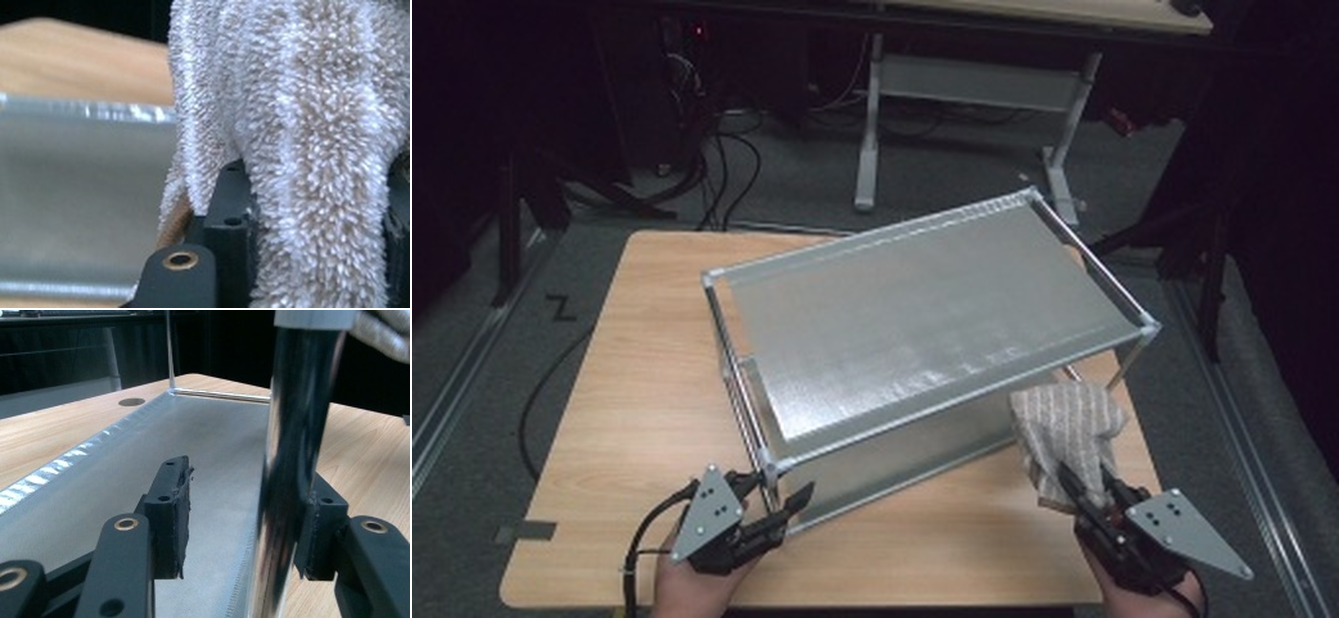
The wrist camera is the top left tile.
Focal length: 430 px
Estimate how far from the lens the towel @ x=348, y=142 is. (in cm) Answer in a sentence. In this image, the depth of the towel @ x=348, y=142 is roughly 7.7cm.
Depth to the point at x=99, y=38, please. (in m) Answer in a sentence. Seen from the camera, the point at x=99, y=38 lies at a depth of 0.718m.
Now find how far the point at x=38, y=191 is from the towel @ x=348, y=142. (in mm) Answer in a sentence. The straight-line distance between the towel @ x=348, y=142 and the point at x=38, y=191 is 333mm.
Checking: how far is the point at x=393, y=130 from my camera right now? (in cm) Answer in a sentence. From the lens, the point at x=393, y=130 is about 7.9cm away.
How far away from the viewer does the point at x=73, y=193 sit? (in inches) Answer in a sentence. In camera coordinates, the point at x=73, y=193 has a depth of 14.4in.
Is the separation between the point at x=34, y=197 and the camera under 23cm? no
